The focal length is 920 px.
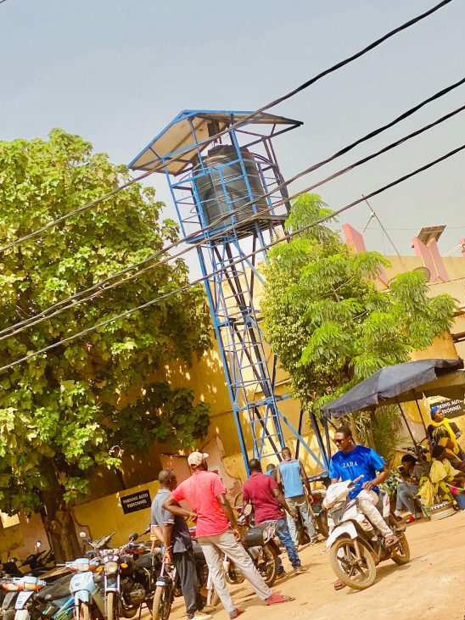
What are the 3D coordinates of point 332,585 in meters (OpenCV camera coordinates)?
(1.13, 3.13, 10.33)

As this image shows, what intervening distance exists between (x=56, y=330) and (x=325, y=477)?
7.71m

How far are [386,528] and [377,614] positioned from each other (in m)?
1.48

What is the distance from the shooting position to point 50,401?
22443mm

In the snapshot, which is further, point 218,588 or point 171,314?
point 171,314

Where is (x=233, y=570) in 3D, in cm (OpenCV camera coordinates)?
(2, 377, 1320)

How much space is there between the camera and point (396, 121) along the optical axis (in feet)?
33.9

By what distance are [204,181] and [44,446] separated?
763cm

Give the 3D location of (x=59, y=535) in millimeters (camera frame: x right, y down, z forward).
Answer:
(-4523, 5916, 24042)

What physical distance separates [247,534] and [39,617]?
10.7 ft

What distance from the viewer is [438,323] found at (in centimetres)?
2129

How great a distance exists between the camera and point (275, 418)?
2221cm

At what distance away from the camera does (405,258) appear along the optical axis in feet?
102

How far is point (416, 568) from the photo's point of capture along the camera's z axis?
935cm

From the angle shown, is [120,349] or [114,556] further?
[120,349]

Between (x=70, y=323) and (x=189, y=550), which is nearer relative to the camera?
(x=189, y=550)

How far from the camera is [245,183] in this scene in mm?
22788

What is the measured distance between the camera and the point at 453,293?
105 ft

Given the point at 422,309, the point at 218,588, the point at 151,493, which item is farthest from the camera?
the point at 151,493

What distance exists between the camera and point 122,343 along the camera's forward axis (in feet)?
74.5

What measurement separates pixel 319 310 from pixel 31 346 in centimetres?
755

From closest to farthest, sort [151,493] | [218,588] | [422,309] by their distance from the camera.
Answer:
[218,588] < [422,309] < [151,493]

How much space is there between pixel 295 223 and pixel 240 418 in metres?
6.29
